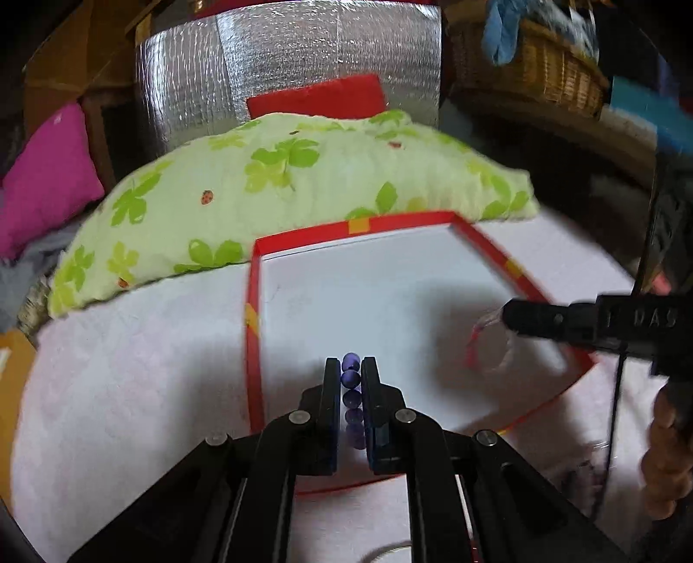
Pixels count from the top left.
Can you tell how far the spot at pixel 524,114 is from the camera?
Seen from the camera, the spot at pixel 524,114 lies at a depth of 426 millimeters.
How far is the spot at pixel 438,285 from where the picture was taken?
The distance between the lens and the spot at pixel 438,285 is 257 millimeters.
From where this photo was taken, how far away is the spot at pixel 253,429?
The spot at pixel 253,429 is at a depth of 138 millimeters.
So how far away from us is the spot at pixel 510,215 in this picture?
The depth of the spot at pixel 510,215 is 369 millimeters.
how far between the spot at pixel 438,285 and the spot at pixel 524,114
The real-world distance between the spot at pixel 438,285 and the spot at pixel 524,114 is approximately 582 millimeters.
Which is the closer of the two, the spot at pixel 529,401 or the spot at pixel 341,258?
Comparing how far the spot at pixel 529,401 and the spot at pixel 341,258 are from the camera, the nearer is the spot at pixel 529,401.
Tell me the distance between the camera and the spot at pixel 331,399.
The camera's distance to the spot at pixel 331,399 comes out to 90 millimeters.
